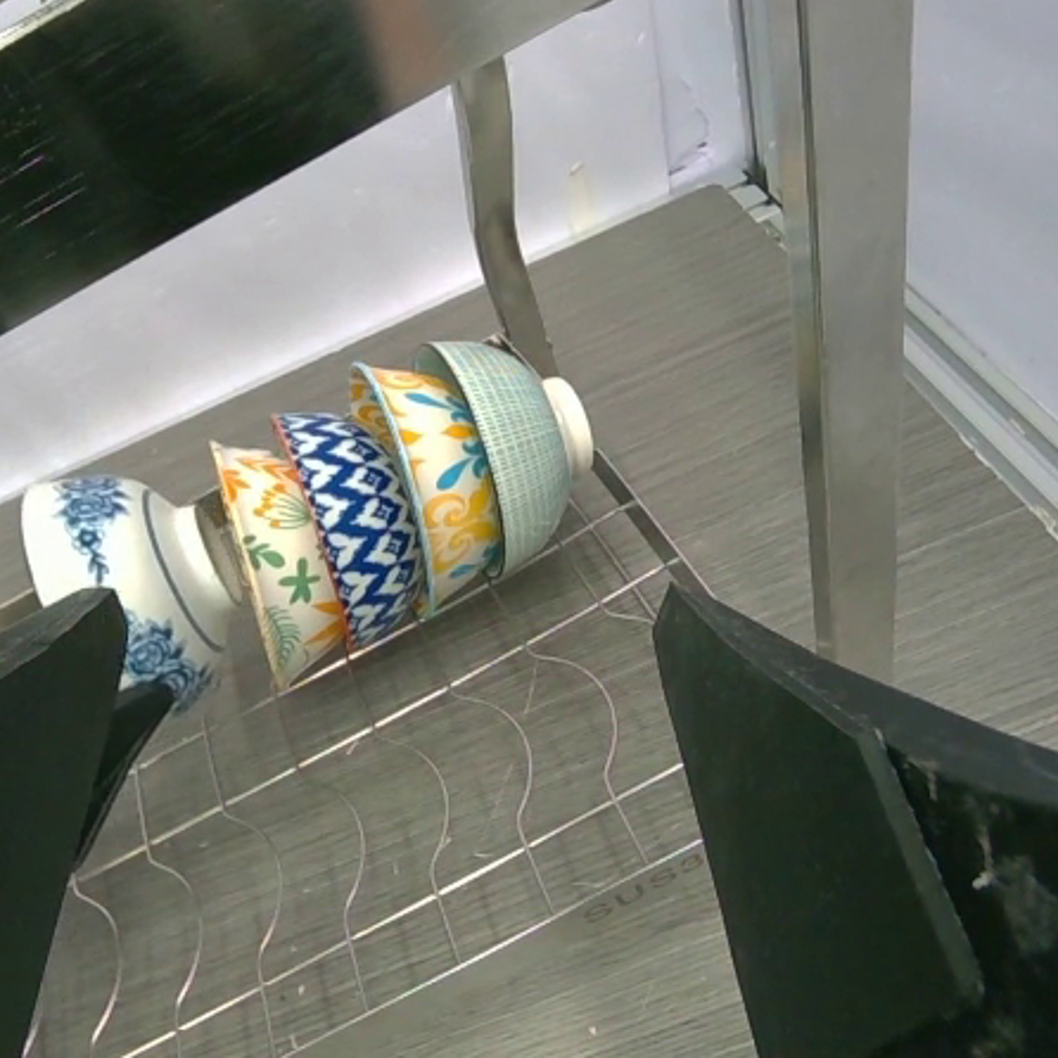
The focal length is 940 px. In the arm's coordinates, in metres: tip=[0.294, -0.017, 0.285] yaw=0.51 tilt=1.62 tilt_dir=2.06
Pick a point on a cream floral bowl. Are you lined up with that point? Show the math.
Cream floral bowl: at (416, 416)
Spot straight below the gripper: (668, 1027)
Gap right in the picture ~ -0.040 m
Gap up in the picture ~ 0.195 m
Picture right, in the arm's axes = (cos(yaw), sin(yaw)) = (cos(0.51), sin(0.51)) = (0.873, 0.488)
Picture up, in the arm's axes = (-sin(yaw), cos(yaw)) = (-0.488, 0.873)
Move = gap right * picture right + gap up * picture up = -0.040 * (0.873, 0.488) + 0.195 * (-0.488, 0.873) = (-0.130, 0.151) m
Goal = tip + move = (0.294, -0.017) + (-0.130, 0.151) = (0.164, 0.134) m
Length of the move = sqrt((-0.130)**2 + 0.151**2) = 0.199 m
Lined up (within 0.02 m)? 0.199 >= 0.02, so no
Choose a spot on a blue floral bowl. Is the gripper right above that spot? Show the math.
Blue floral bowl: at (93, 530)
Spot straight below the gripper: (668, 1027)
Gap right in the picture ~ -0.167 m
Gap up in the picture ~ 0.153 m
Picture right, in the arm's axes = (cos(yaw), sin(yaw)) = (cos(0.51), sin(0.51)) = (0.873, 0.488)
Picture up, in the arm's axes = (-sin(yaw), cos(yaw)) = (-0.488, 0.873)
Move = gap right * picture right + gap up * picture up = -0.167 * (0.873, 0.488) + 0.153 * (-0.488, 0.873) = (-0.220, 0.052) m
Goal = tip + move = (0.294, -0.017) + (-0.220, 0.052) = (0.074, 0.035) m
Length of the move = sqrt((-0.220)**2 + 0.052**2) = 0.226 m
Lined up (within 0.02 m)? 0.226 >= 0.02, so no
